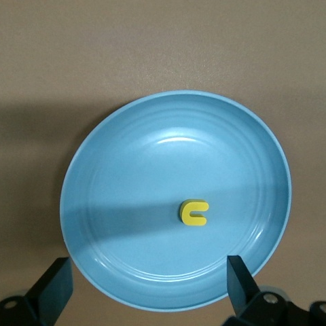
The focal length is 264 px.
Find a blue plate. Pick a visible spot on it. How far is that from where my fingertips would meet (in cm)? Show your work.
Where the fingertips would meet: pixel (149, 259), depth ≈ 16.4 cm
Blue plate: pixel (119, 170), depth ≈ 22.0 cm
Forward = object depth - fingertip depth = 22.0 - 16.4 = 5.6 cm
Right of the fingertips ≈ -2.9 cm
Down from the fingertips ≈ -5.4 cm
Total distance = √(forward² + right² + down²) = √(5.6² + (-2.9)² + (-5.4)²) = 8.3 cm
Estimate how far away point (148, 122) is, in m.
0.212
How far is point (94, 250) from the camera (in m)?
0.225
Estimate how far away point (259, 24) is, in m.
0.219
